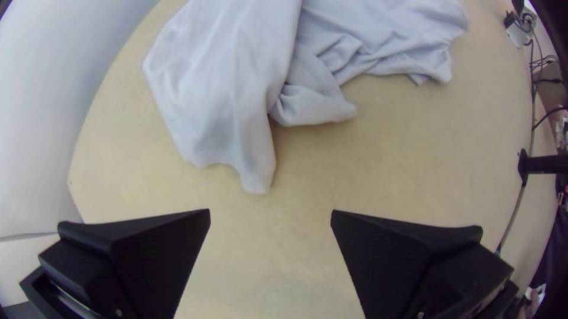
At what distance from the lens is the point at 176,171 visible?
0.778ft

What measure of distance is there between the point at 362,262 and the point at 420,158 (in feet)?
0.562

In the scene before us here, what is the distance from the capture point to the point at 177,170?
9.31 inches

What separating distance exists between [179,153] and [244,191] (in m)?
0.097

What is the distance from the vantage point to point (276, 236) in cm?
20.8

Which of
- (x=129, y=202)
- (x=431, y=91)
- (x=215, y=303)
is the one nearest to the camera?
(x=431, y=91)

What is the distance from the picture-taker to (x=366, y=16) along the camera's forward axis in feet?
0.636

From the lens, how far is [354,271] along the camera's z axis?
7.9 centimetres

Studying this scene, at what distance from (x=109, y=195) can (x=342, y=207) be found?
358mm

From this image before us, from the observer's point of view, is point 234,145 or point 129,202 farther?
point 129,202

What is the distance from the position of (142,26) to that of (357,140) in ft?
1.427

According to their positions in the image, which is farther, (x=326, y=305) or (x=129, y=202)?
(x=129, y=202)

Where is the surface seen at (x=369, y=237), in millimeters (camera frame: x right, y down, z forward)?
(40, 29, 71)

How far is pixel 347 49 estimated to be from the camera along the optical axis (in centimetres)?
19.7

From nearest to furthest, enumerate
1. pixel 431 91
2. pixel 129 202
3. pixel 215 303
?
pixel 431 91 → pixel 215 303 → pixel 129 202

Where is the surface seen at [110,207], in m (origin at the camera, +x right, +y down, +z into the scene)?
(-0.276, 0.076, 0.269)

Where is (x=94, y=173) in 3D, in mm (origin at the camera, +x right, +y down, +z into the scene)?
(-334, 19, 284)

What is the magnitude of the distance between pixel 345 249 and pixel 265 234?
13.2cm

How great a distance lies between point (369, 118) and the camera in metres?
0.194

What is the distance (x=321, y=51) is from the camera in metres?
0.203

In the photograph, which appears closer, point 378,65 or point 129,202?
point 378,65

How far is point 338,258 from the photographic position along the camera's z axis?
0.194 meters

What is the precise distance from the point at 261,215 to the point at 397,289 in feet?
0.566
